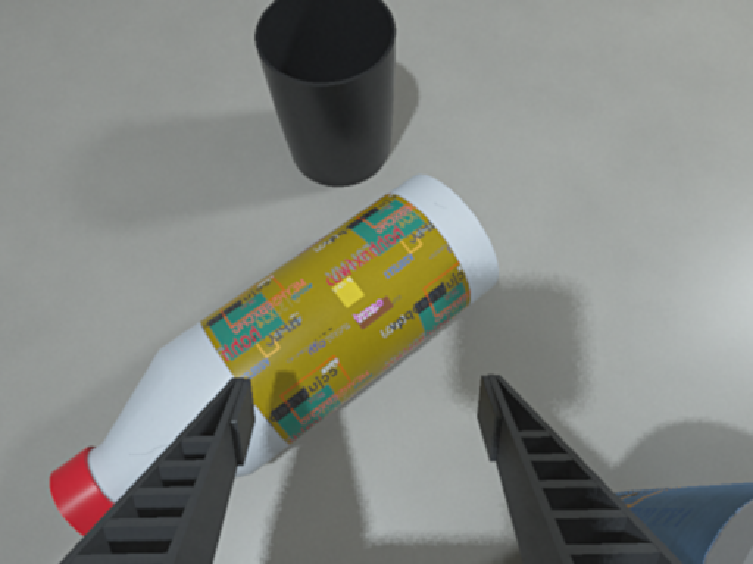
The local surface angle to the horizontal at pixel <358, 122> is 89 deg.
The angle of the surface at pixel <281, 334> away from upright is 83 deg.
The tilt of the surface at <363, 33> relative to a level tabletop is 89 deg.
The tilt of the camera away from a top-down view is 23 deg.
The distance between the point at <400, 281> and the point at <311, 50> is 0.14 m.
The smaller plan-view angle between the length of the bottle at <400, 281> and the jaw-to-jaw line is 37 deg.
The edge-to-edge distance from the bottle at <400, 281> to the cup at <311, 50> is 0.03 m.
